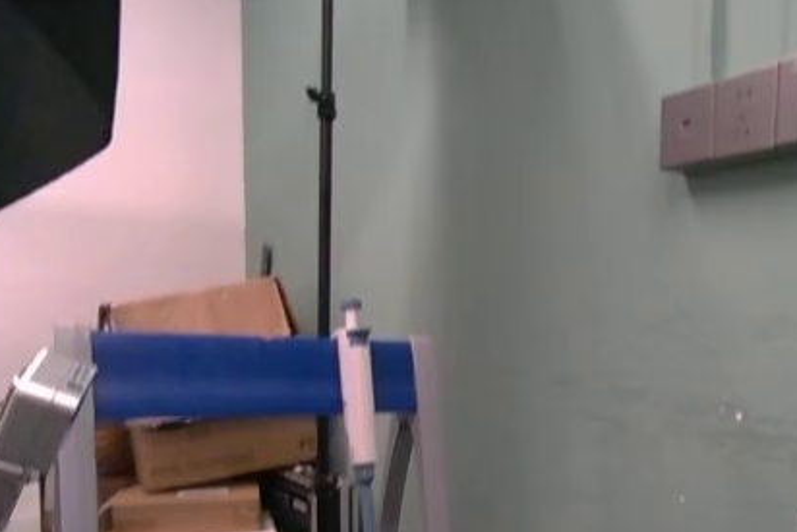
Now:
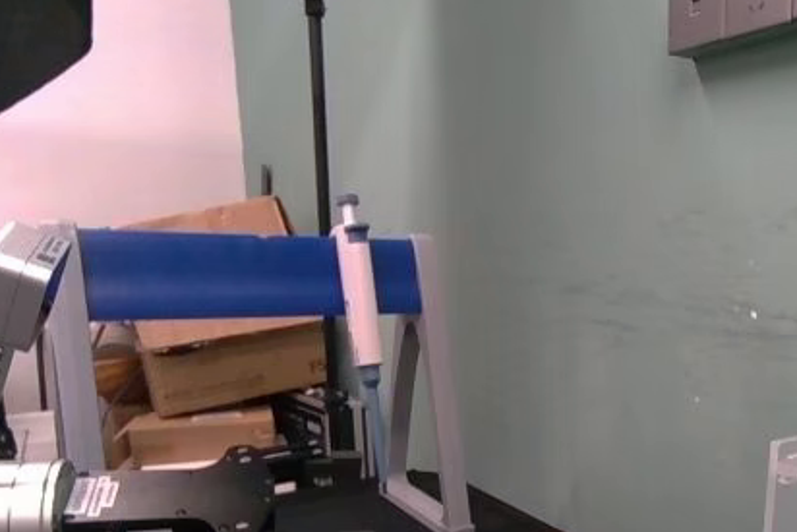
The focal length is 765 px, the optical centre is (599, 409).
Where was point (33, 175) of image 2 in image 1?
[38, 249]
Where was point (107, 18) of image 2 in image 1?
[125, 107]
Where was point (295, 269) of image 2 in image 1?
[296, 371]
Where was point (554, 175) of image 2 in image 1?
[548, 272]
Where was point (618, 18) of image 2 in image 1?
[612, 132]
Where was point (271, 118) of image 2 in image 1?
[275, 202]
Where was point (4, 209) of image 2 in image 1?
[5, 281]
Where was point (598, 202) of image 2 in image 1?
[590, 300]
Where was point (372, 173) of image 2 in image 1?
[372, 260]
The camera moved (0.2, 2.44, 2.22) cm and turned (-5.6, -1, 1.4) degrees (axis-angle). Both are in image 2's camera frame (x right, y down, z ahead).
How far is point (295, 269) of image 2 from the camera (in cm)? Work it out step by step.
Same point in image 1: (296, 371)
Lens distortion: small
With the camera's turn undone = (296, 371) rotated by (5.6, 1, -1.4) degrees = (307, 303)
Disparity in y = 303 − 269 = 34 px
Pixels from centre = 303 − 409 = -106 px
Depth = (focal length × move down − pixels from centre × move ahead) ÷ disparity = (765 × 2.44 − (-106) × 2.22) ÷ 34 = (1866.6 − (-235.32)) ÷ 34 = 2101.92 ÷ 34 = 61.8 cm
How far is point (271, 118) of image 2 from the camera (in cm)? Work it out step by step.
Same point in image 1: (275, 202)
Lens distortion: small
With the camera's turn undone = (275, 202) rotated by (5.6, 1, -1.4) degrees = (275, 129)
Disparity in y = 129 − 118 = 11 px
Pixels from centre = 129 − 409 = -280 px
Depth = (focal length × move down − pixels from centre × move ahead) ÷ disparity = (765 × 2.44 − (-280) × 2.22) ÷ 11 = (1866.6 − (-621.6)) ÷ 11 = 2488.2 ÷ 11 = 226.2 cm
